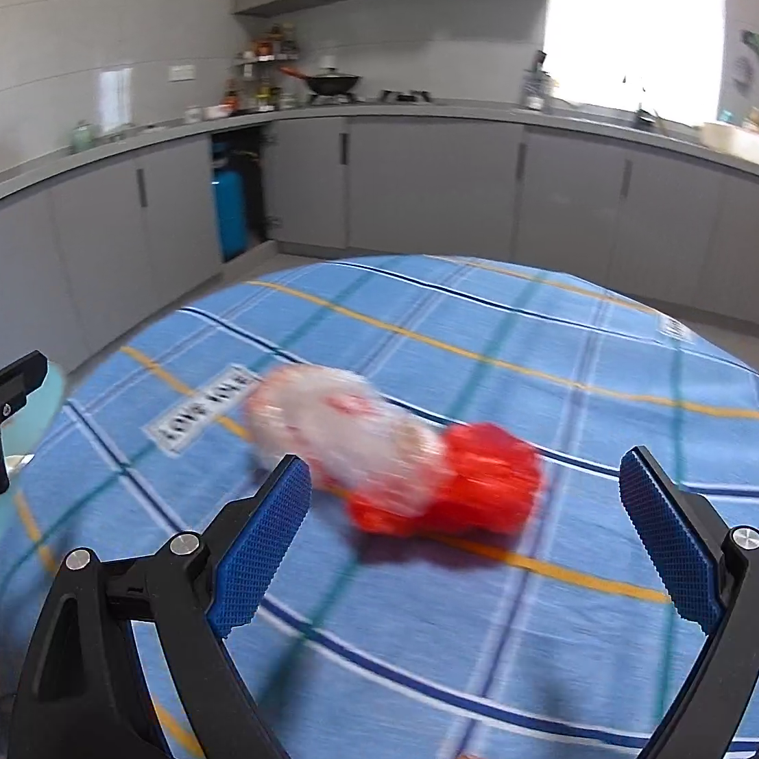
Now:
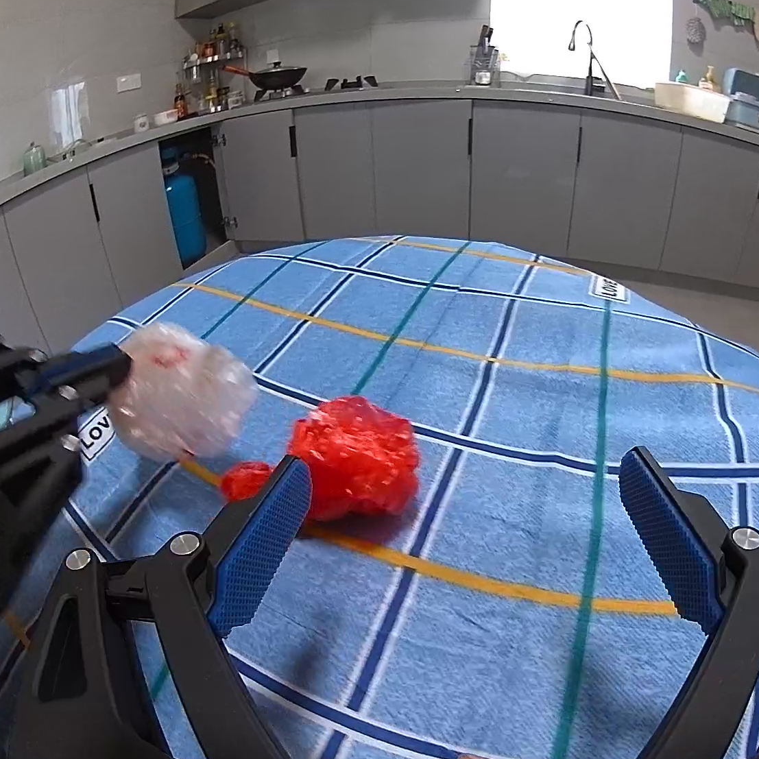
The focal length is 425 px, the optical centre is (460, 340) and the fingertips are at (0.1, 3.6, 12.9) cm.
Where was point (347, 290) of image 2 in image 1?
[437, 307]
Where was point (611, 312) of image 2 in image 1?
[680, 351]
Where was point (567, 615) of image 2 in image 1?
[661, 609]
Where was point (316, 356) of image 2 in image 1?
[414, 369]
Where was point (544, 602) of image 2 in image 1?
[642, 598]
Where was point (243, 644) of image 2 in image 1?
[362, 640]
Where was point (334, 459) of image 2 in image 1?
[460, 472]
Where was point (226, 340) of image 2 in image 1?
[316, 344]
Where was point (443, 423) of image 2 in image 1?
[542, 440]
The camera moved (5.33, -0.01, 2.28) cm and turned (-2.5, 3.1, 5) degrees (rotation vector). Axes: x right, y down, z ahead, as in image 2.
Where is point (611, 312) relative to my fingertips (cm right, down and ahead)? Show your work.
Same point in image 1: (680, 351)
Lens distortion: too large to triangulate
Estimated depth: about 32.8 cm
Right of the camera: about 12.2 cm
Down from the camera: about -2.3 cm
From the fingertips = (right, down, depth) - fingertips = (12.2, -2.3, 32.8) - (0.1, 3.6, 12.9) = (12.1, -5.9, 19.9) cm
Between the fingers? no
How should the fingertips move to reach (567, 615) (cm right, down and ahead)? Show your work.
Same point in image 1: (661, 609)
Lens distortion: too large to triangulate
Estimated depth: about 14.1 cm
Right of the camera: about 4.3 cm
Down from the camera: about 11.1 cm
From the fingertips = (right, down, depth) - fingertips = (4.3, 11.1, 14.1) - (0.1, 3.6, 12.9) = (4.2, 7.5, 1.2) cm
Between the fingers? no
